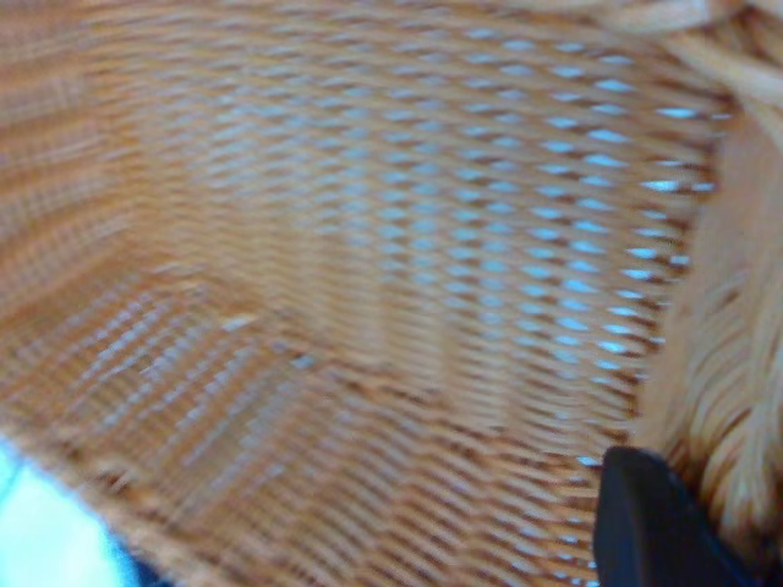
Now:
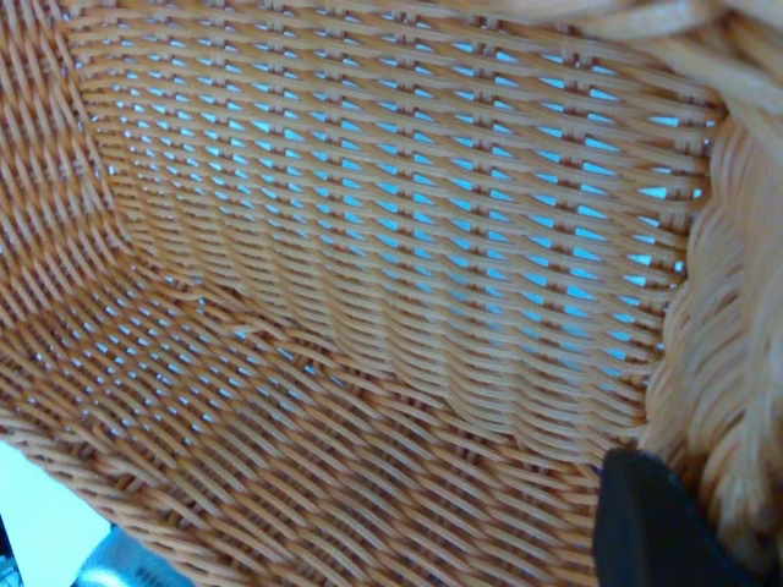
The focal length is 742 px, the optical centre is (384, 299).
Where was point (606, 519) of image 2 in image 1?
on the gripper
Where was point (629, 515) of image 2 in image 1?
on the gripper
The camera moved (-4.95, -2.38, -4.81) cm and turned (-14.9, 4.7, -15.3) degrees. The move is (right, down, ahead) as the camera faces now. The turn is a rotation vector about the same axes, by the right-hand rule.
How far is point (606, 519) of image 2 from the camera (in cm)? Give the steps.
Match in image 1: it moves with the camera, so can't triangulate
Depth by eye ≈ 11.6 cm
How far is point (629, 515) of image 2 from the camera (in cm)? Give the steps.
Match in image 1: it moves with the camera, so can't triangulate
Depth by eye ≈ 10.2 cm
